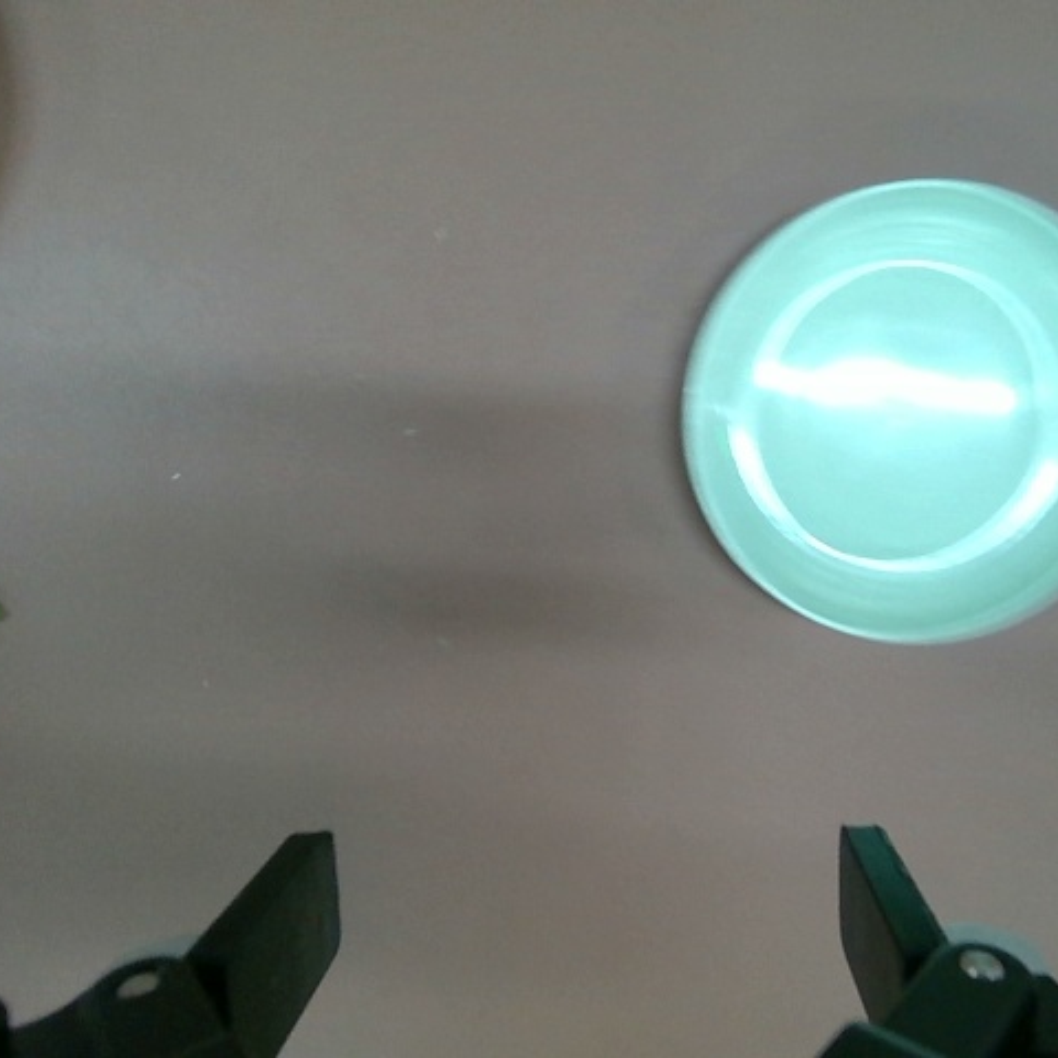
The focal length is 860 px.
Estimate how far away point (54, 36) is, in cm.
37.6
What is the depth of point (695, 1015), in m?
0.440
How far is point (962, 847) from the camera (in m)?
0.420
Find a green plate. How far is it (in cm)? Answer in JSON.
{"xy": [920, 391], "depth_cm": 38.2}
